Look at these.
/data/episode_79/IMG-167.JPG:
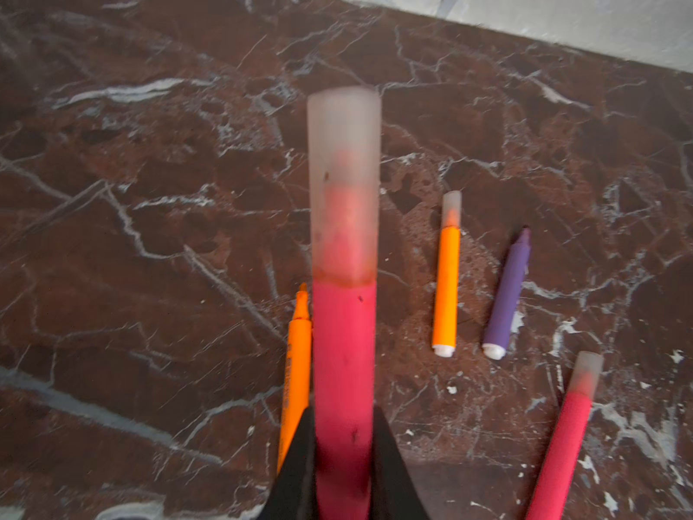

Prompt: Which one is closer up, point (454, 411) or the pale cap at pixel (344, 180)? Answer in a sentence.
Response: The closer one is the pale cap at pixel (344, 180).

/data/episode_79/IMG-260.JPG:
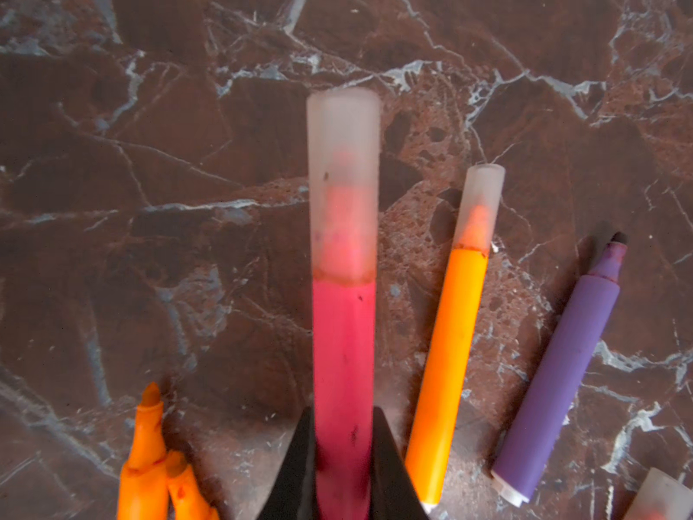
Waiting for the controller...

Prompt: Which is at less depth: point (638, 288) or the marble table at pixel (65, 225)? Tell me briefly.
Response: Looks like the marble table at pixel (65, 225).

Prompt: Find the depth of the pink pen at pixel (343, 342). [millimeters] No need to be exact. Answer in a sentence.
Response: It's about 64 millimetres away.

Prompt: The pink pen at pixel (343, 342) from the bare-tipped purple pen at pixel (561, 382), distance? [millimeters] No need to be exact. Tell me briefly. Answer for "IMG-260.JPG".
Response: Somewhere around 116 millimetres.

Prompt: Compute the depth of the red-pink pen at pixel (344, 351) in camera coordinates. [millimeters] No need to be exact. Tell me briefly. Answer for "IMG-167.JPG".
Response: Estimated at 65 millimetres.

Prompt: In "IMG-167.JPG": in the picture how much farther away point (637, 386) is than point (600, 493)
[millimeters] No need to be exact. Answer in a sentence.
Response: Depth difference is 36 millimetres.

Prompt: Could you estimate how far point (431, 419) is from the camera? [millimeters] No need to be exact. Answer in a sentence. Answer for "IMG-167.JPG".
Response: The depth is 199 millimetres.

